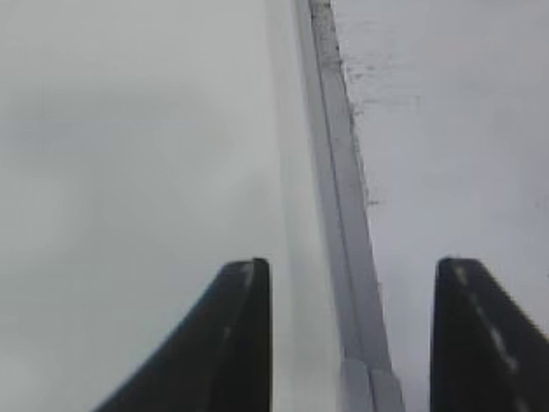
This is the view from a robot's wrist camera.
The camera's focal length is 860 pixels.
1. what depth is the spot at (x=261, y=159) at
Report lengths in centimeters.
Around 37.7 cm.
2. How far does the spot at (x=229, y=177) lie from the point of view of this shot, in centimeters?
Around 37.3 cm.
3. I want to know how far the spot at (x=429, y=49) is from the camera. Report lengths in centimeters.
Around 40.0 cm.
